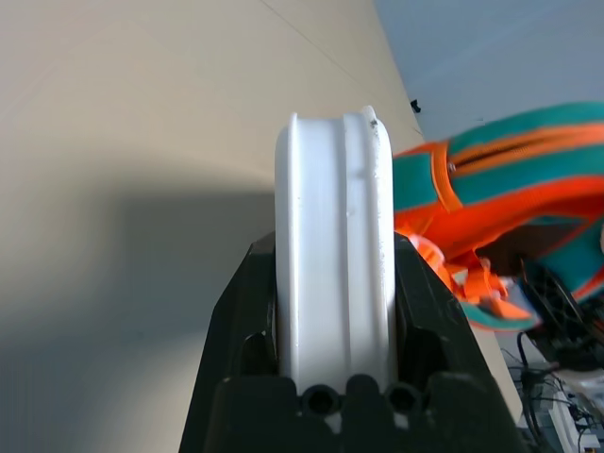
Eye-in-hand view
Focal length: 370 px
the spot at <480, 389> distance from lens (cm): 6.2
the spot at <460, 400> z distance from camera (cm): 6.1
the case seen at <335, 246> z-depth (cm): 8.7
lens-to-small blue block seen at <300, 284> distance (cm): No small blue block in this image.
